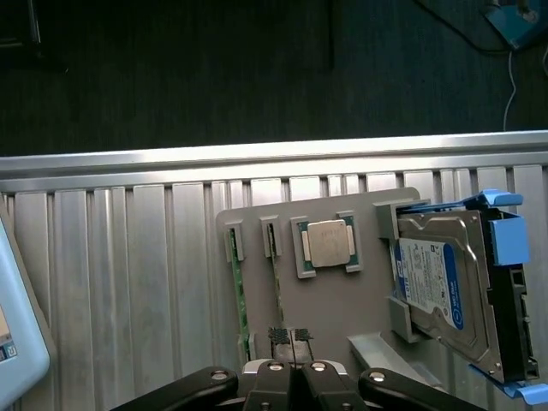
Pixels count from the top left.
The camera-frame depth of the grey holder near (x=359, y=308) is 0.3 m.
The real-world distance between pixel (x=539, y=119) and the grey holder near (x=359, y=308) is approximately 1.4 m.
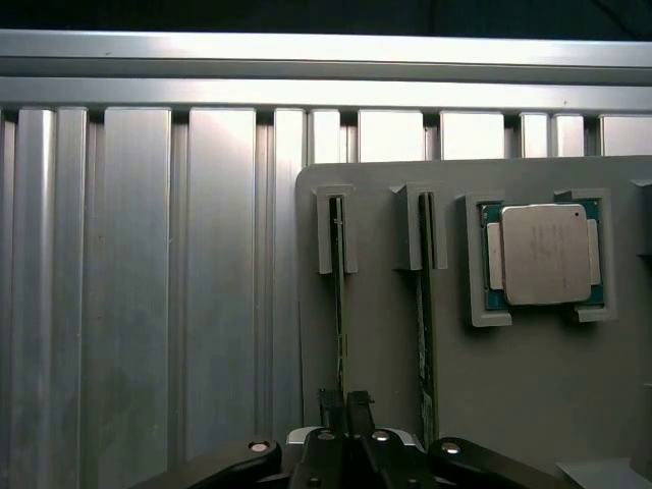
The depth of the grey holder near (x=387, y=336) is 0.2 m.
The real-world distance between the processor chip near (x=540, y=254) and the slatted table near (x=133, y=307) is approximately 0.2 m.
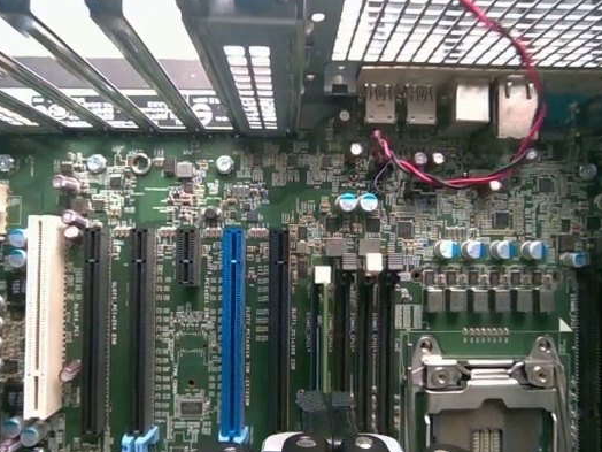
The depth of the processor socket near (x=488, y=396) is 0.2 m.
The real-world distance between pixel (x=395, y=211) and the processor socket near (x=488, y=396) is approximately 0.1 m.
